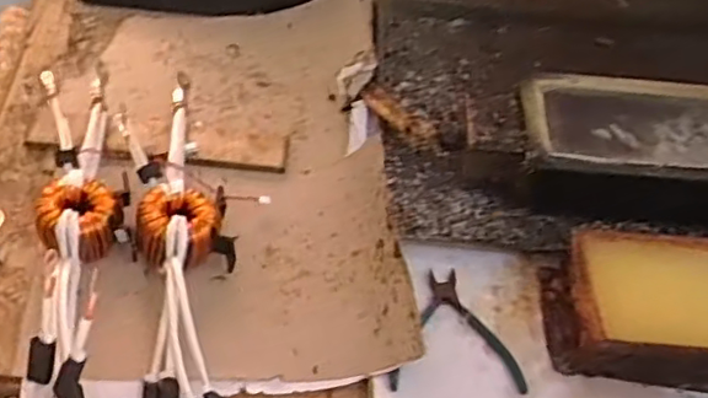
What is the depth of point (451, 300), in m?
0.708
